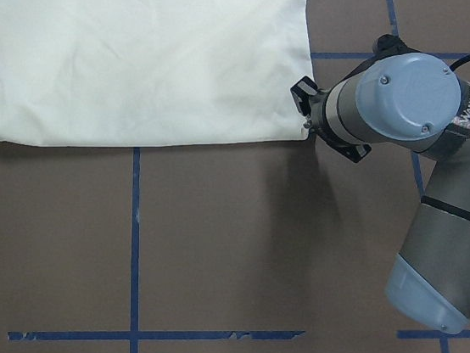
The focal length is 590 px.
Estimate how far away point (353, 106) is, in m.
0.576
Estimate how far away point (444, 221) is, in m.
0.541
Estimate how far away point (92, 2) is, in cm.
92.7
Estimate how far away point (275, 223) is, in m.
0.816
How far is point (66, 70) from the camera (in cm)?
86.4
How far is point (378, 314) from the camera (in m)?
0.770
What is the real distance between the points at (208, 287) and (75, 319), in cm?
17.7
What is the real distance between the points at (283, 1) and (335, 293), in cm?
43.3
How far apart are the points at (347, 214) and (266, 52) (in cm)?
26.0
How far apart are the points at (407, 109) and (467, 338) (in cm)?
42.6
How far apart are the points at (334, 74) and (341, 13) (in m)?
0.109
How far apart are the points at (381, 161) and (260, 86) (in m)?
0.203
